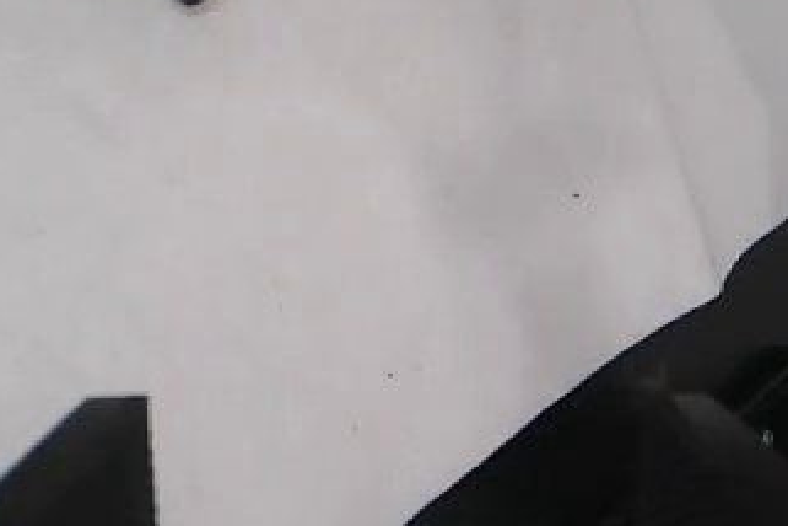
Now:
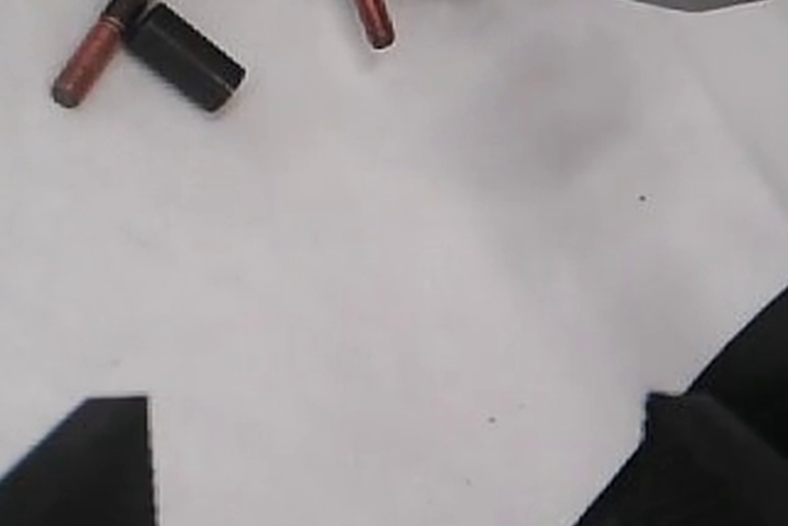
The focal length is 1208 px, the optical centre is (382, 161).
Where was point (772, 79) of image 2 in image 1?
[717, 112]
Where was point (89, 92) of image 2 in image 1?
out of view
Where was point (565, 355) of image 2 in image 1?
[472, 328]
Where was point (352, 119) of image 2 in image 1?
[322, 48]
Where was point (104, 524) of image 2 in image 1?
on the gripper
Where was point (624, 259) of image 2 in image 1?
[547, 250]
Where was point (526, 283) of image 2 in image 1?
[451, 251]
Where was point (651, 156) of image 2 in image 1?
[593, 157]
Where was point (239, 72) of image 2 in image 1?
out of view
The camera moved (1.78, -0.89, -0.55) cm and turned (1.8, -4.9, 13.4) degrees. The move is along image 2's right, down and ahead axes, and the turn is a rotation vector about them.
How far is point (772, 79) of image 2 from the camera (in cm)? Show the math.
Same point in image 1: (717, 112)
Lens distortion: small
With the camera's turn undone = (717, 112) rotated by (-1.8, 4.9, -13.4) degrees = (813, 58)
Parallax in x = 813 − 772 = 41 px
Pixels from centre = 813 − 382 = 431 px
Depth = (focal length × move right − pixels from centre × move ahead) / parallax = (1208 × 1.78 − 431 × (-0.55)) / 41 = (2150.24 − (-237.05)) / 41 = 2387.29 / 41 = 58.2 cm
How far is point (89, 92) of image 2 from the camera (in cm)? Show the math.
Same point in image 1: out of view, so can't triangulate
Depth by eye ≈ 35.7 cm
